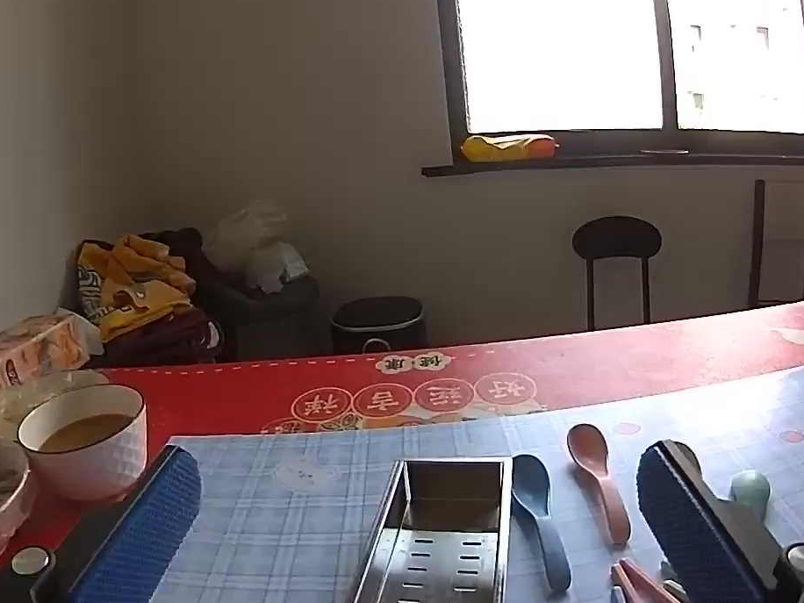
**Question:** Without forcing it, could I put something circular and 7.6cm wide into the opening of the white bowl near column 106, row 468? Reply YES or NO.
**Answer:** YES

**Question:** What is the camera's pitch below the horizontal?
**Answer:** 18 deg

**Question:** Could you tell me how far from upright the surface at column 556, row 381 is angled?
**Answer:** 90 deg

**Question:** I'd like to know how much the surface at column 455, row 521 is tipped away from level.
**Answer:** 1 deg

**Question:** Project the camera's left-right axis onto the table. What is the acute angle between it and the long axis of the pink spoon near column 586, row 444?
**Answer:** 83 deg

